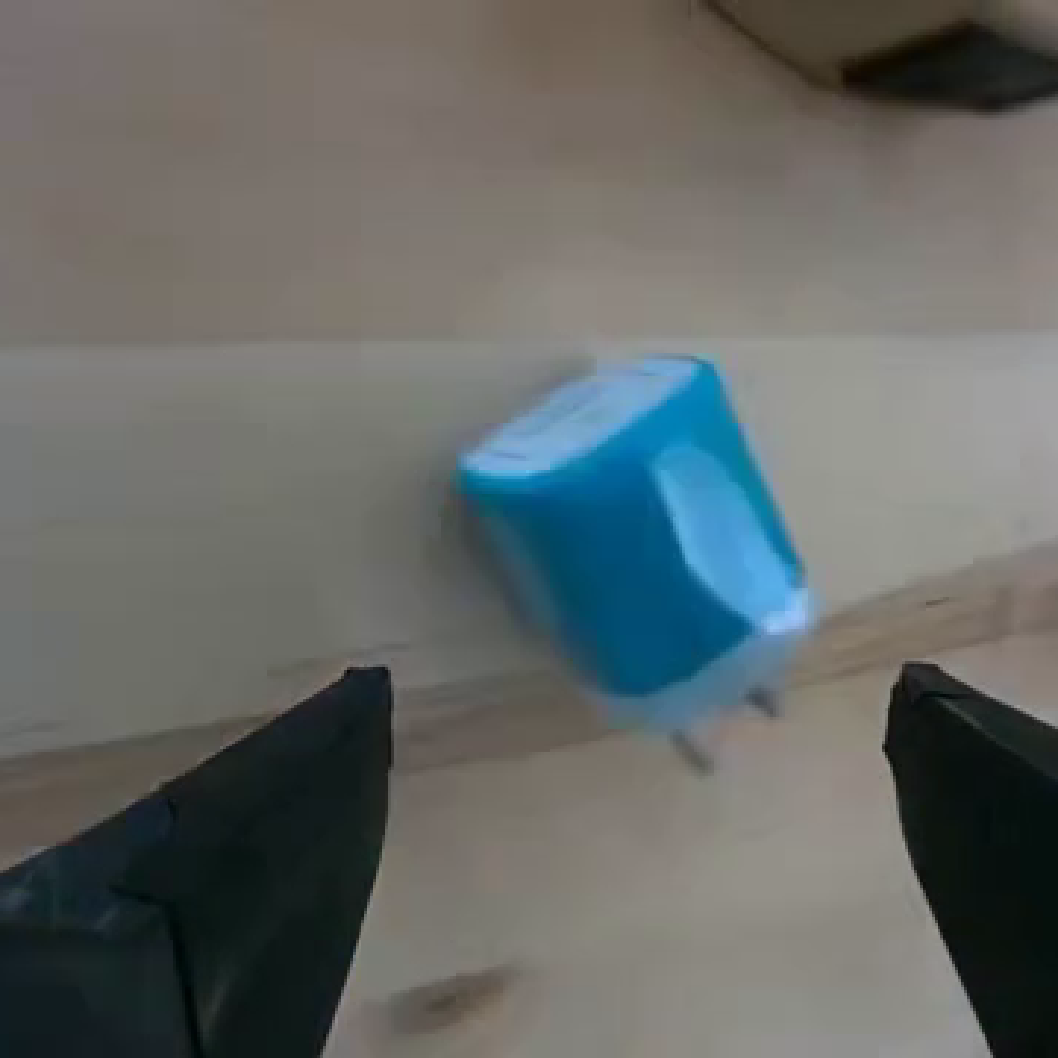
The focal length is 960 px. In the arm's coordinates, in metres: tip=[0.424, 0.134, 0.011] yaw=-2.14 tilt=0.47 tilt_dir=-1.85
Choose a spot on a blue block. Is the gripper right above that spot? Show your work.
Blue block: at (639, 530)
Where the gripper would land: (646, 704)
Gap right in the picture: about -0.006 m
Gap up in the picture: about 0.022 m
Picture right, in the arm's axes = (cos(yaw), sin(yaw)) = (cos(-2.14), sin(-2.14)) = (-0.539, -0.842)
Picture up, in the arm's axes = (-sin(yaw), cos(yaw)) = (0.842, -0.539)
Move = gap right * picture right + gap up * picture up = -0.006 * (-0.539, -0.842) + 0.022 * (0.842, -0.539) = (0.022, -0.007) m
Target = tip + move = (0.424, 0.134) + (0.022, -0.007) = (0.446, 0.127) m
Distance to move = sqrt(0.022^2 + (-0.007)^2) = 0.023 m
Lined up (within 0.02 m)? 0.023 >= 0.02, so no
